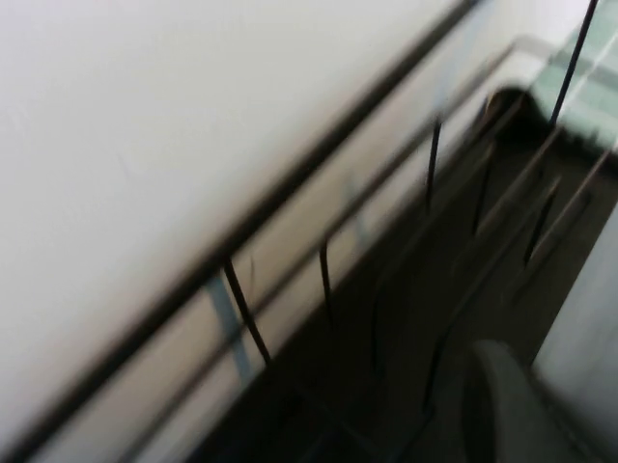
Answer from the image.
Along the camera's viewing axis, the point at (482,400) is 10.0 centimeters out.
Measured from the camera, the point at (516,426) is 8.2 centimeters away.
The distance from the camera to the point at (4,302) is 16.7 centimeters.
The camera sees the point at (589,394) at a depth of 10.3 centimeters.
